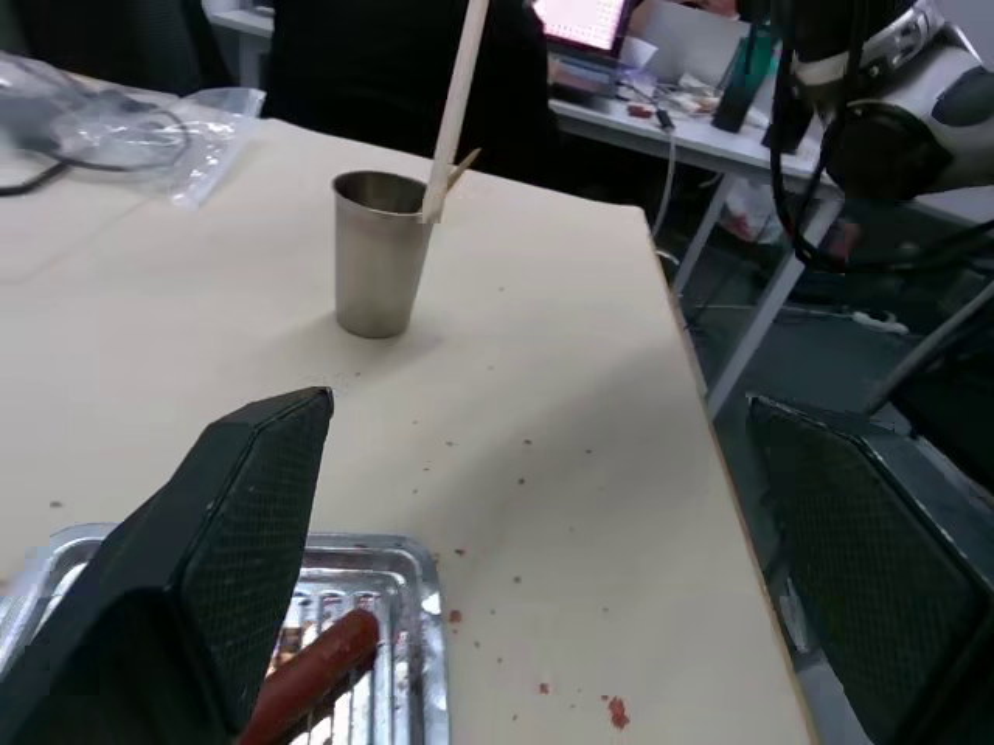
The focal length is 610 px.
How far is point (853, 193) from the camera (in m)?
0.334
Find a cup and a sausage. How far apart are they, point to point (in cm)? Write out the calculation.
Cup: at (381, 233), depth ≈ 34.5 cm
Sausage: at (295, 689), depth ≈ 19.4 cm
Difference across the image ≈ 18.1 cm
Depth difference = 34.5 − 19.4 = 15.1 cm
Straight-line distance = √(difference across the image² + depth difference²) = √(18.1² + 15.1²) = 23.6 cm
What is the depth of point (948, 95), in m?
0.291
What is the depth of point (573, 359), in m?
0.406
